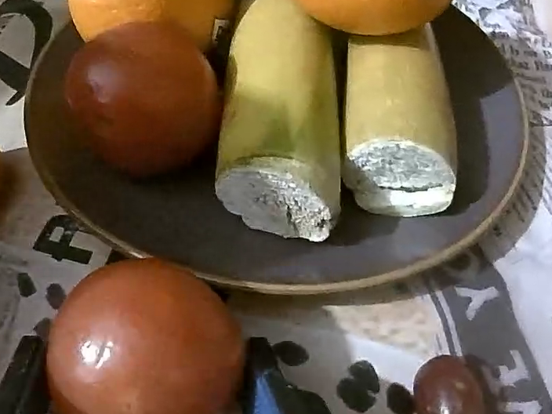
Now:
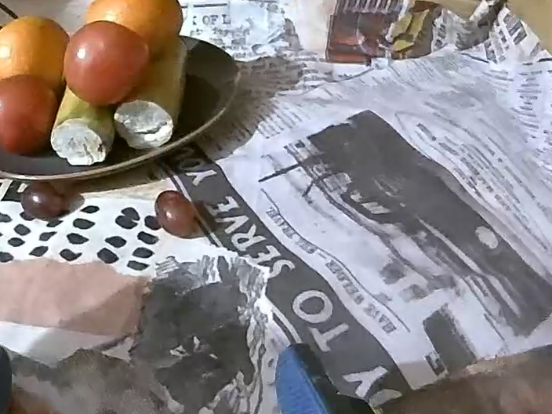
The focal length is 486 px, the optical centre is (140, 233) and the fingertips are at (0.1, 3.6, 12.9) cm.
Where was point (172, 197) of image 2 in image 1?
[452, 373]
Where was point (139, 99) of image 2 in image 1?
[404, 138]
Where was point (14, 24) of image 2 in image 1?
out of view
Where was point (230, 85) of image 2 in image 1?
[513, 107]
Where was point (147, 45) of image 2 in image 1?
[412, 20]
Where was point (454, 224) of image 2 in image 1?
out of view
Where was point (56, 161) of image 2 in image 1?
[220, 222]
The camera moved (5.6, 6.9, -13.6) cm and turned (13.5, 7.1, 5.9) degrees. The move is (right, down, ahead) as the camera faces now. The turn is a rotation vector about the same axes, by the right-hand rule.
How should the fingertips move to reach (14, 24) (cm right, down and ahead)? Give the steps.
Match in image 1: out of view, so can't triangulate
Estimated depth ≈ 30.7 cm
Right of the camera ≈ -8.7 cm
Down from the camera ≈ -14.5 cm
From the fingertips = (right, down, depth) − fingertips = (-8.7, -14.5, 30.7) − (0.1, 3.6, 12.9) = (-8.8, -18.1, 17.8) cm
Between the fingers? no
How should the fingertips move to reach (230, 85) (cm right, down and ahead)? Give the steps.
Match in image 1: (513, 107)
Lens distortion: too large to triangulate
Estimated depth ≈ 29.7 cm
Right of the camera ≈ 5.8 cm
Down from the camera ≈ -9.5 cm
From the fingertips = (right, down, depth) − fingertips = (5.8, -9.5, 29.7) − (0.1, 3.6, 12.9) = (5.7, -13.1, 16.8) cm
Between the fingers? no
